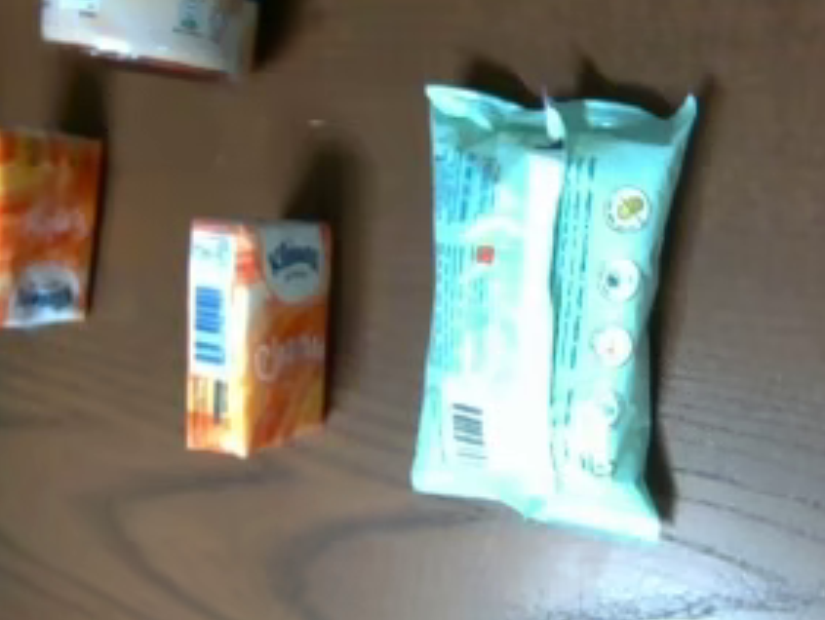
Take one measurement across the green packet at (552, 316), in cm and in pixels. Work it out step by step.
Physical span ≈ 12.5 cm
Opposite edges: (545, 518), (561, 103)
Apparent span = √((561 - 545)² + (518 - 103)²) = 415 px
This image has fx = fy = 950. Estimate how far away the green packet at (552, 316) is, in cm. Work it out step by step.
Depth = focal length × physical span / apparent span = 950 × 12.5 / 415 = 28.6 cm
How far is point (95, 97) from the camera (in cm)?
37.1
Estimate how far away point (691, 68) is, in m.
0.27
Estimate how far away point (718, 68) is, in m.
0.27
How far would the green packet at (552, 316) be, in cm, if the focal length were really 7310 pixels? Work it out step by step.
Depth = focal length × physical span / apparent span = 7310 × 12.5 / 415 = 220.2 cm
